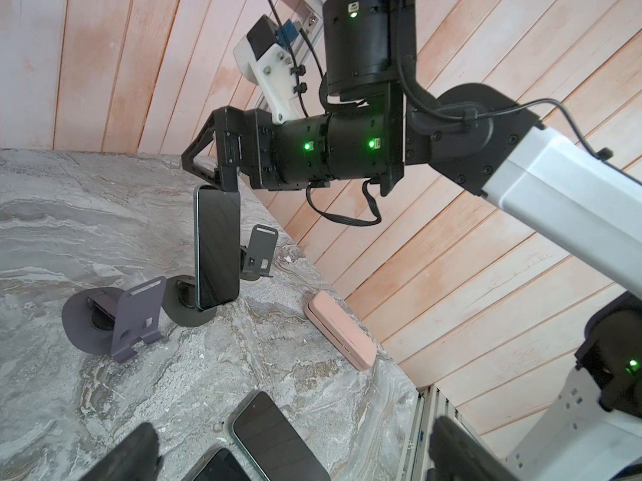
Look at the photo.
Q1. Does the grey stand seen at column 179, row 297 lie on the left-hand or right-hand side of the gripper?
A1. left

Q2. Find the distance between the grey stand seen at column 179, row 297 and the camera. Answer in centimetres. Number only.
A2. 42.0

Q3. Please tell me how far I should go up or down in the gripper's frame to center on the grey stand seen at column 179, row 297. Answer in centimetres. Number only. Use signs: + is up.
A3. -13.5

